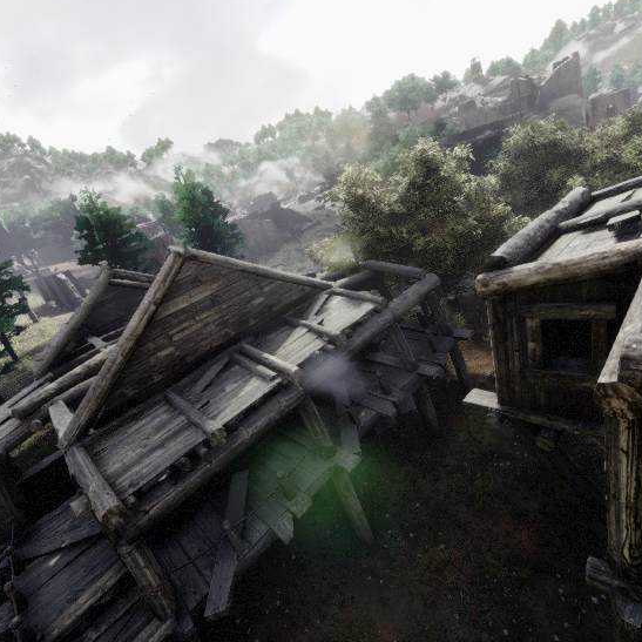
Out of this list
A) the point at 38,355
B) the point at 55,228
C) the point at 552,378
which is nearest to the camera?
the point at 552,378

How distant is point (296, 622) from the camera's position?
9850 mm

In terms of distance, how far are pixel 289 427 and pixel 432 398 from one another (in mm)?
6089

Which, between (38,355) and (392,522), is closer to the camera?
(392,522)

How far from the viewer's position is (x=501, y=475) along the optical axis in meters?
11.7

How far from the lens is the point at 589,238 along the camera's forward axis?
6.15m

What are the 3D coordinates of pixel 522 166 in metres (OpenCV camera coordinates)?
(10.51, -8.06, 18.83)

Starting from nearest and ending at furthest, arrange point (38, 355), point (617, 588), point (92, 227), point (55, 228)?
point (617, 588)
point (38, 355)
point (92, 227)
point (55, 228)

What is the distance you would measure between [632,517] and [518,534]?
774cm

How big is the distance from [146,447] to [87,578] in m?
3.96

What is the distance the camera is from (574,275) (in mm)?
5263

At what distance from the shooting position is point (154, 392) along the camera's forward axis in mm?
9871

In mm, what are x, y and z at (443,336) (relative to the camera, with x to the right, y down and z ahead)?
(4605, 559, 14009)

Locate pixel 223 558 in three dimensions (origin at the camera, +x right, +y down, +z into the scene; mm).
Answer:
(-2091, 5111, 8448)

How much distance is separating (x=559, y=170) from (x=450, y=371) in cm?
1056

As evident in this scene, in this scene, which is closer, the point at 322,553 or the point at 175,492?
the point at 175,492

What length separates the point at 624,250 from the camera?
473 cm

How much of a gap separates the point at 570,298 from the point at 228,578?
8322mm

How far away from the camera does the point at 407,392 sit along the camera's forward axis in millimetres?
12023

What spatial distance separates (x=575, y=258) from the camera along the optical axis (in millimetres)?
5214

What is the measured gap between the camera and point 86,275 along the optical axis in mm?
63163

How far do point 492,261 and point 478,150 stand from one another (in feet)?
109

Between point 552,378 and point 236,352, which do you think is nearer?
point 552,378
